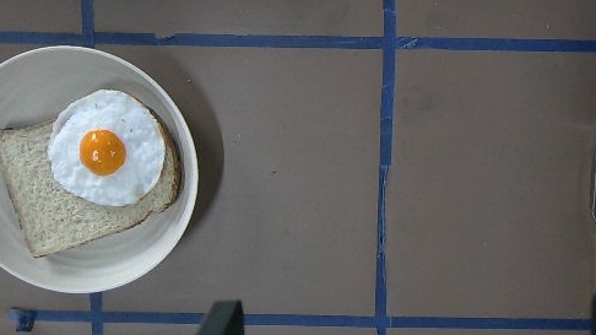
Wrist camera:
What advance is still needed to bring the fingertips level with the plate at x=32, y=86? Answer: 11.8 inches.
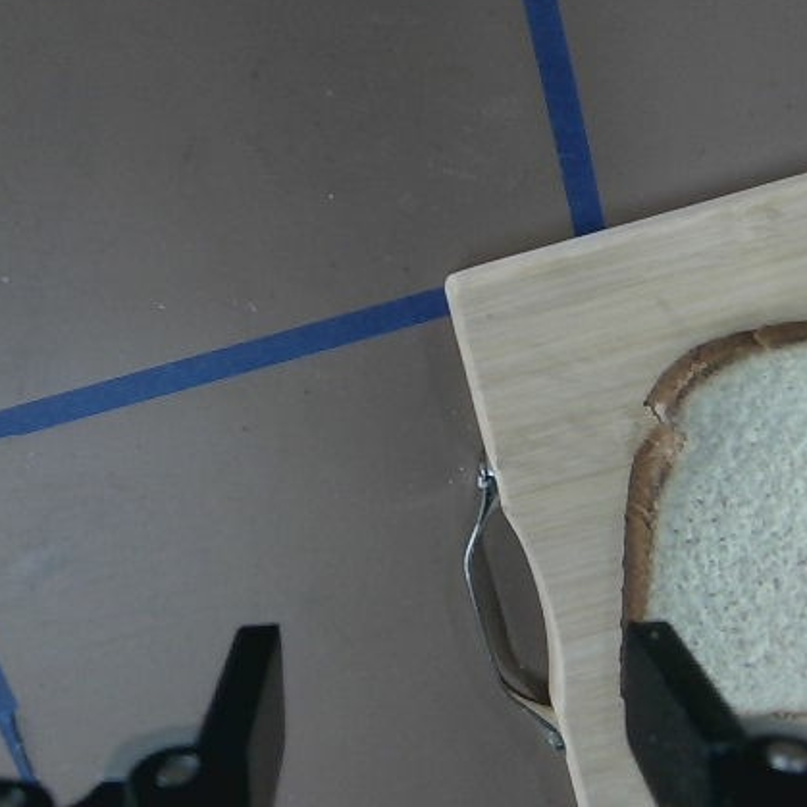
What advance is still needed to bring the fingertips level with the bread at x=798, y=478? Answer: 4.9 inches.
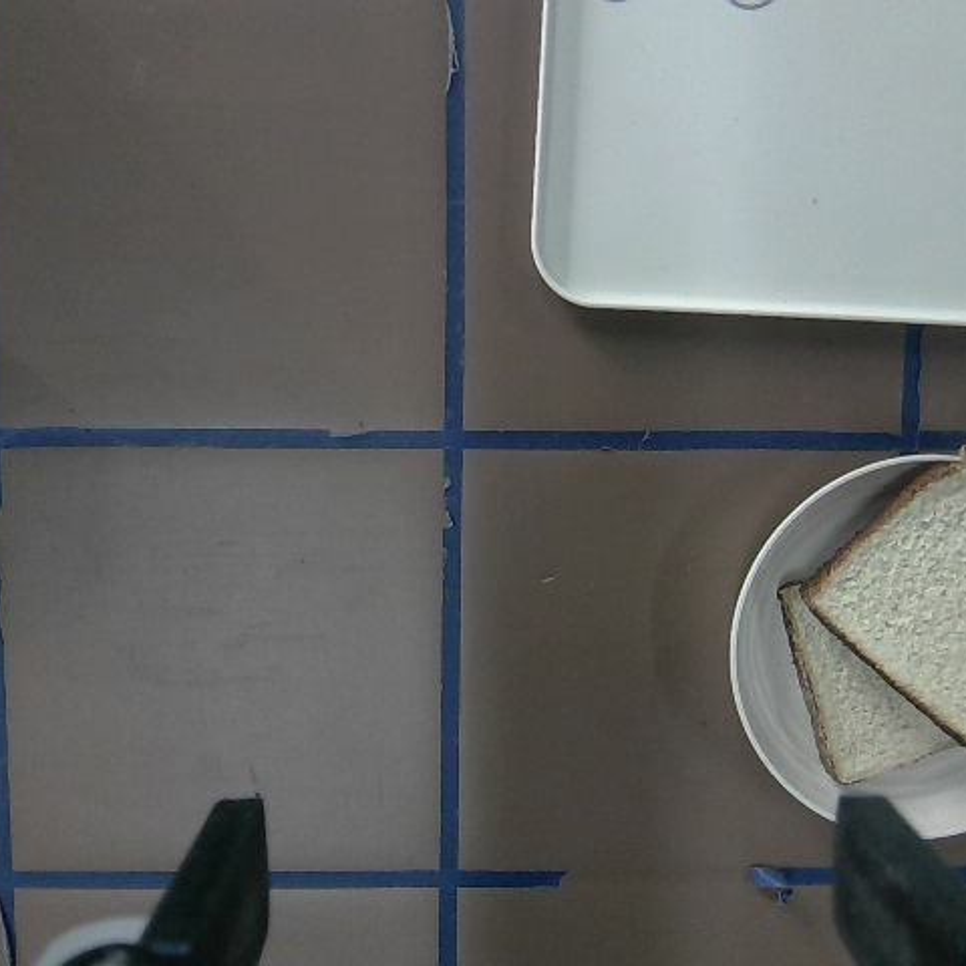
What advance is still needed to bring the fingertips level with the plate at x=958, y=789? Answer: 12.7 inches.
